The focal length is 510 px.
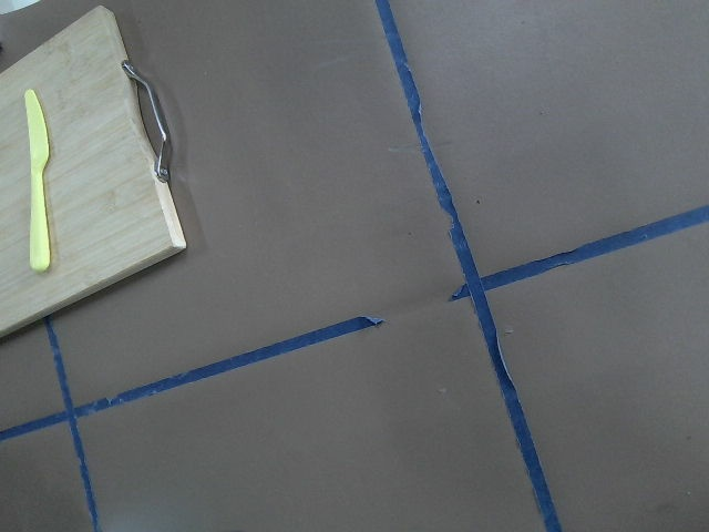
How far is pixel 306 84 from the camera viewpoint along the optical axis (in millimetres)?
414

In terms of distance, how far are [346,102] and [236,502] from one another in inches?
13.34

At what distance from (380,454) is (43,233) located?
1.188ft

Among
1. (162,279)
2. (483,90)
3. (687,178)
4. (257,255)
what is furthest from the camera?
(162,279)

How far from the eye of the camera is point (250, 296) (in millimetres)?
426

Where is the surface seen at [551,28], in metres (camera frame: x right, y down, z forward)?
(0.136, -0.164, 0.356)

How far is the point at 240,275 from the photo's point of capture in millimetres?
429

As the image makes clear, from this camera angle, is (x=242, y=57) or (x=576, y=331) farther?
(x=242, y=57)

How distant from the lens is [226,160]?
1.431ft

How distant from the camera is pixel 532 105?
1.177 ft

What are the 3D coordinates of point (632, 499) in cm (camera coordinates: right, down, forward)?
(18.1, 15.4, 33.4)

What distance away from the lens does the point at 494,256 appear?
1.196ft

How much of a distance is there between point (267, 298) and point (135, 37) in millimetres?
275

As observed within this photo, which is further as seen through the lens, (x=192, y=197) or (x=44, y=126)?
(x=44, y=126)

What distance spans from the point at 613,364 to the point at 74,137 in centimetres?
48.6

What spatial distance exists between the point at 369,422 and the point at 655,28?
13.30 inches

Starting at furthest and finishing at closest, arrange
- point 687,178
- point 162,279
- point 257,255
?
1. point 162,279
2. point 257,255
3. point 687,178

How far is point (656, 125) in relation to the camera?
334 millimetres

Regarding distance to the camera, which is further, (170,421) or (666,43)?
(170,421)

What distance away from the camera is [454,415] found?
0.371m

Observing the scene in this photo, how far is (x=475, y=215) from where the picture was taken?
369mm

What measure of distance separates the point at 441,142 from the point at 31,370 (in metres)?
0.445

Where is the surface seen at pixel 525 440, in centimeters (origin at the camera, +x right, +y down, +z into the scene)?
(11.8, 12.2, 35.5)
